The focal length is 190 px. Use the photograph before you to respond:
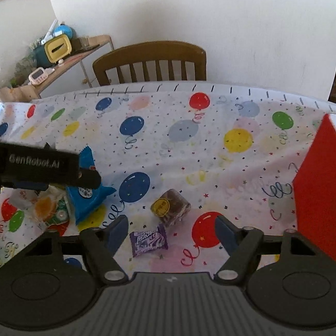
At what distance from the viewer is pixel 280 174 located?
0.703 ft

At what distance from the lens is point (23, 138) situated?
389 millimetres

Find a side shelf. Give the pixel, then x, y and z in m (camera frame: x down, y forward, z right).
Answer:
(68,65), at (-0.446, 0.675, -0.432)

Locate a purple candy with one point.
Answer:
(149, 240)

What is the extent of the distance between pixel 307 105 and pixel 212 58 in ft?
2.447

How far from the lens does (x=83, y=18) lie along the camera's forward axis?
31.11 inches

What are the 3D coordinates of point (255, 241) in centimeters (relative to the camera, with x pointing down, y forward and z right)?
(3.2, 7.5, 3.9)

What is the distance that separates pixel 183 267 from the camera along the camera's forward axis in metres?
0.168

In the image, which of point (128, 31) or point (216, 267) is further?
point (128, 31)

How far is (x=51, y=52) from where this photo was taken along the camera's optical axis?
0.693 meters

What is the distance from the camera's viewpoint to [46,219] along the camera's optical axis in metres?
0.202

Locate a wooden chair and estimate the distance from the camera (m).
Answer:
(151,51), 0.611 m

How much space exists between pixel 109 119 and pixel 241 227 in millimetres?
292

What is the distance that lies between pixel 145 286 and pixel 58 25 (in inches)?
50.71

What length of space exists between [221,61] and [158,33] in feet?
1.191

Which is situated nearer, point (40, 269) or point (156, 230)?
point (40, 269)

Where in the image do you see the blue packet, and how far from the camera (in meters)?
(88, 199), 0.213 meters

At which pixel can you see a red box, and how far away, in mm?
(328, 202), 113 mm

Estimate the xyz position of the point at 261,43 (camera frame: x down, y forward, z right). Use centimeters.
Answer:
(-62.4, 73.2, 45.7)

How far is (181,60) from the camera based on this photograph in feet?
1.961

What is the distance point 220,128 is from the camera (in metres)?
0.283

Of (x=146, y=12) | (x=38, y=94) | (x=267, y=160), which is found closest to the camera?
(x=267, y=160)

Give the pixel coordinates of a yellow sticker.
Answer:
(161, 207)
